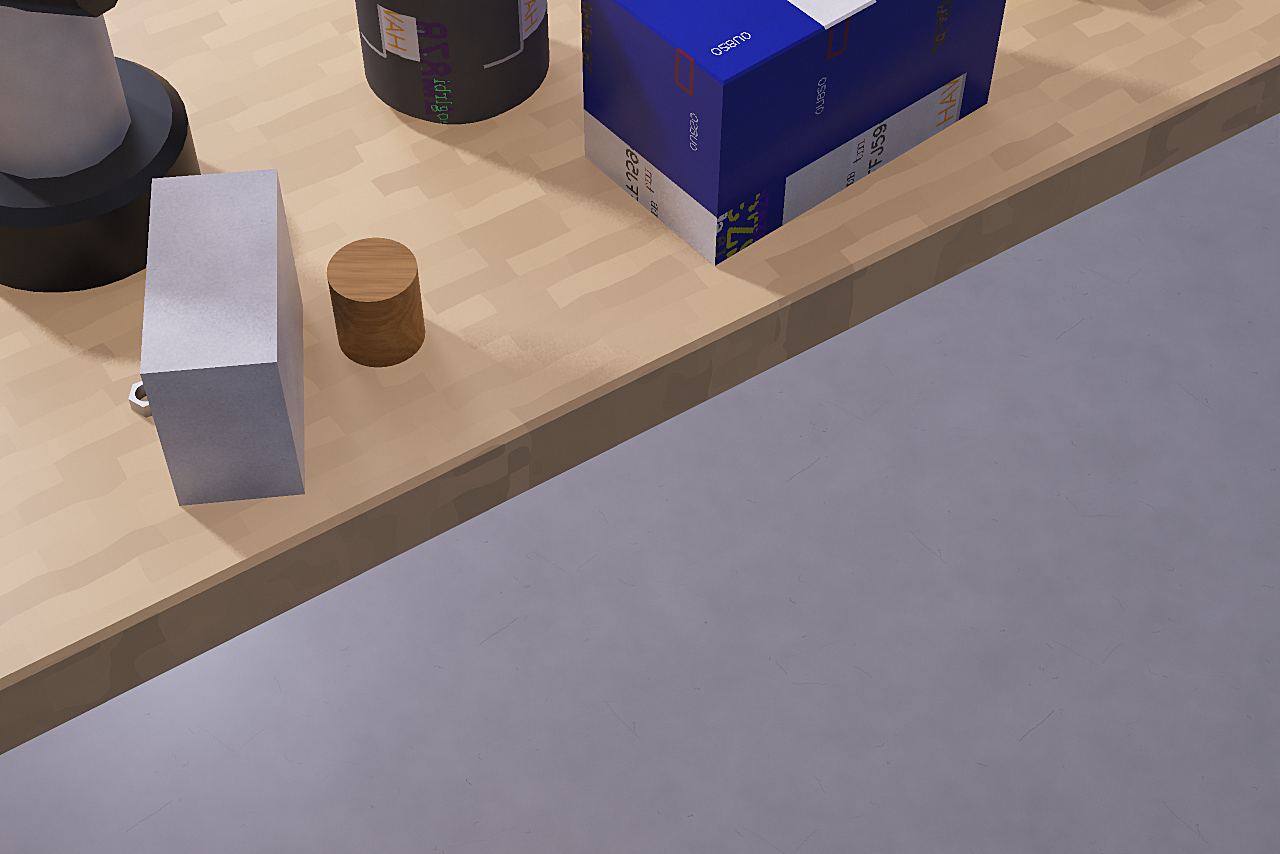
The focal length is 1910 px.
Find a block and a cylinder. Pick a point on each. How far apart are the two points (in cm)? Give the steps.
Block: pixel (224, 337), depth ≈ 49.3 cm
Cylinder: pixel (376, 302), depth ≈ 53.9 cm
Difference across the image ≈ 3.5 cm
Depth difference = 53.9 − 49.3 = 4.6 cm
Straight-line distance = √(difference across the image² + depth difference²) = √(3.5² + 4.6²) = 5.8 cm
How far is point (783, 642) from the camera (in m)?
1.440
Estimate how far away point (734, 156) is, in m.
0.557
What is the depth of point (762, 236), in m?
0.594
